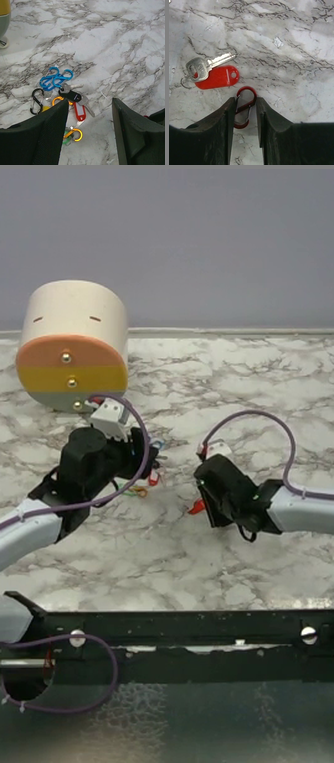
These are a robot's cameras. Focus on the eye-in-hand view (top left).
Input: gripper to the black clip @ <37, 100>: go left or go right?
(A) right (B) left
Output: (B) left
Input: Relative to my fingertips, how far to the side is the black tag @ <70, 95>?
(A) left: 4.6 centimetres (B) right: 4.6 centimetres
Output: (A) left: 4.6 centimetres
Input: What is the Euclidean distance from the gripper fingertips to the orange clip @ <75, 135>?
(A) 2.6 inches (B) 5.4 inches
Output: (B) 5.4 inches
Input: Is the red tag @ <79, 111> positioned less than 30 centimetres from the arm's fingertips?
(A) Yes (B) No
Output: (A) Yes
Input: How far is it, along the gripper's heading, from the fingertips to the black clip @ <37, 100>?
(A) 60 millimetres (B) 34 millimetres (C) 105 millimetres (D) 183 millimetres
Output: (A) 60 millimetres
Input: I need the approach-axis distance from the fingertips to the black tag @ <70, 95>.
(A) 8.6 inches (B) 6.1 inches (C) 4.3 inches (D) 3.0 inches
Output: (D) 3.0 inches
